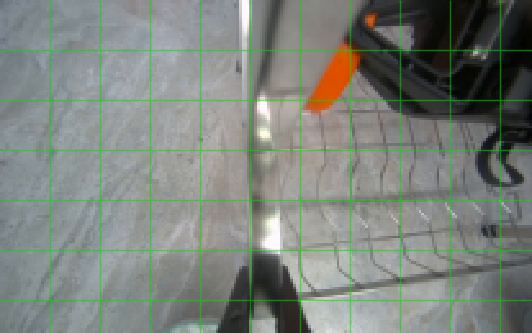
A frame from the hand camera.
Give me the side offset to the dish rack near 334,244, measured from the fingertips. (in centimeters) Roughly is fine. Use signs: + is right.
9
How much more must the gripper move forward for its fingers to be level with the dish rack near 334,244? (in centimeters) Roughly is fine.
10
